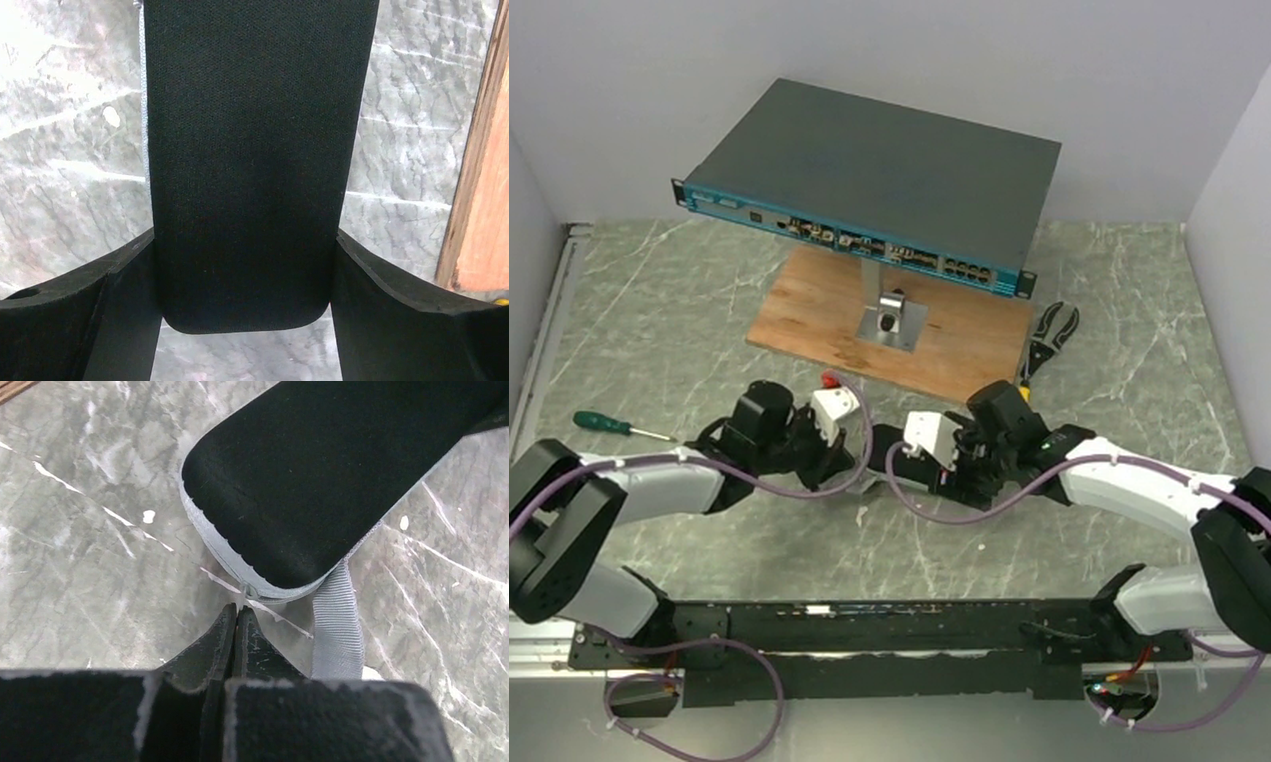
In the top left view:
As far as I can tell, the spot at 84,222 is 15.6 cm from the camera.
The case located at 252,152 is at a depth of 10.5 cm.
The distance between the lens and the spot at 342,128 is 10.5 cm.
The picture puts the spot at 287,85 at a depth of 10.0 cm.
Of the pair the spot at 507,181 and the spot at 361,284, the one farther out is the spot at 507,181.
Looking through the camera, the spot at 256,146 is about 10.5 cm away.
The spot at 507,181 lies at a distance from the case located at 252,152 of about 15.8 cm.
